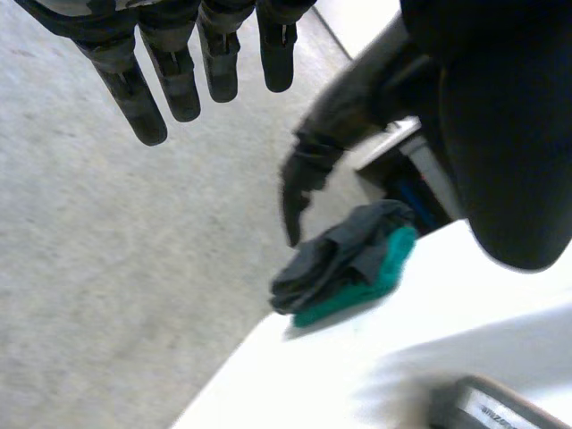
Operator: Which is more close to camera, point (500,309) or point (287,401)?
Robot: point (500,309)
Operator: Point (366,172) or point (410,281), farther from camera?
Robot: point (366,172)
Operator: What's the z-distance of point (426,194) from the camera? No need to be exact.
Robot: 71 inches
Operator: Estimate the distance between the camera and point (138,218). No need to be exact.
Robot: 30 inches
Operator: Does point (6,260) fall at a range of less than 12 inches from the camera?
Robot: nope
Operator: Could you work out the distance between point (6,260) and point (138,218)? No need to be exact.
Robot: 10 inches
Operator: Could you work out the distance between point (500,309) and point (426,194)? No need to be exact.
Robot: 63 inches
Operator: For the log: distance between point (287,401) and point (366,172)? No need to be exact.
Robot: 59 inches
